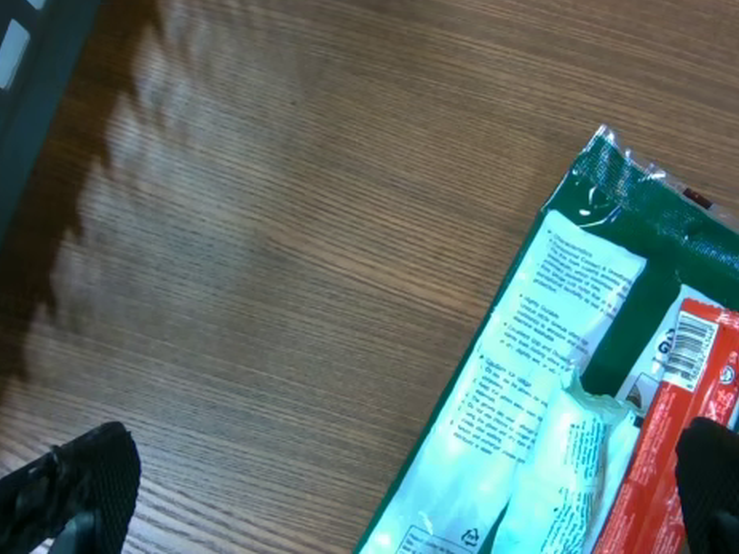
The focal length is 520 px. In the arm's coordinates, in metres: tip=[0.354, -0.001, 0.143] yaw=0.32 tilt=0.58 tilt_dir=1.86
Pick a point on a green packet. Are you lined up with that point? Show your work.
Green packet: pixel (636, 248)
Where the gripper would land: (401, 379)
Error right in the image ≈ 0.110 m
Error up in the image ≈ 0.062 m
Image right, in the arm's axes = (cos(yaw), sin(yaw)) = (cos(0.32), sin(0.32)) = (0.949, 0.315)
Image up, in the arm's axes = (-sin(yaw), cos(yaw)) = (-0.315, 0.949)
Move = error right × image right + error up × image up = 0.110 × (0.949, 0.315) + 0.062 × (-0.315, 0.949) = (0.085, 0.093) m
Target = tip + move = (0.354, -0.001) + (0.085, 0.093) = (0.439, 0.092) m
Length of the move = √(0.085² + 0.093²) = 0.126 m
Lined up (within 0.02 m)? 0.126 ≥ 0.02, so no
